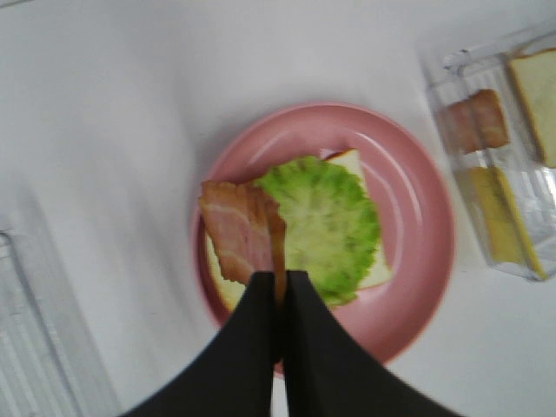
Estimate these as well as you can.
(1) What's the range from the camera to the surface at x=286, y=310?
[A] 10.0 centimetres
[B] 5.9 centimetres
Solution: A
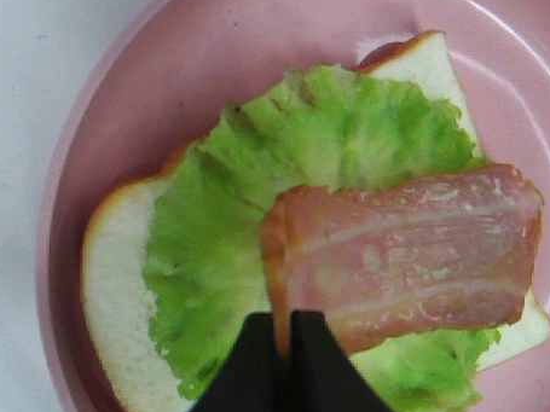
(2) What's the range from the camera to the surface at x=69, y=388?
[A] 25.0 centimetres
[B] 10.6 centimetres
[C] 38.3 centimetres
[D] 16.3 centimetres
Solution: D
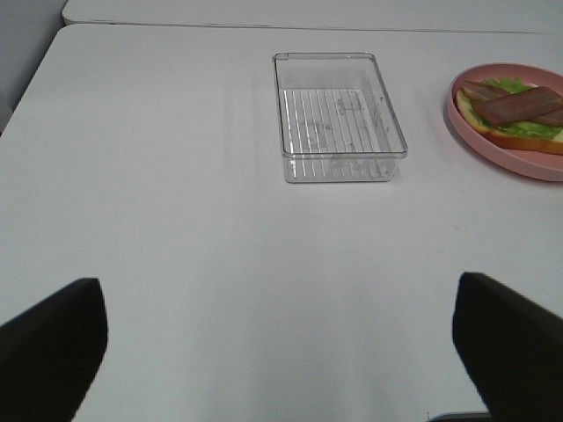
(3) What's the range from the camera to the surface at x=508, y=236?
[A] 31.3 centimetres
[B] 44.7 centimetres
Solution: B
